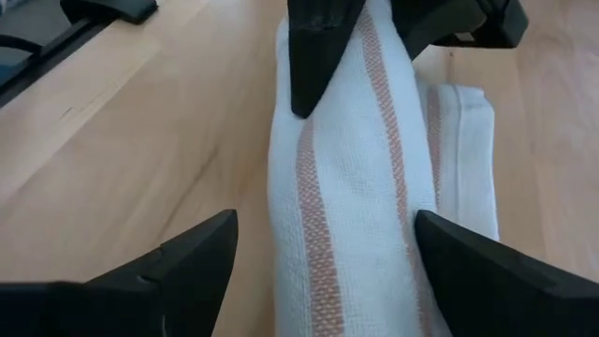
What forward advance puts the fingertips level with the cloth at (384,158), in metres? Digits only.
0.006
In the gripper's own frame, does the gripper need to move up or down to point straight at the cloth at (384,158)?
up
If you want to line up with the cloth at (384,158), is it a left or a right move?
right
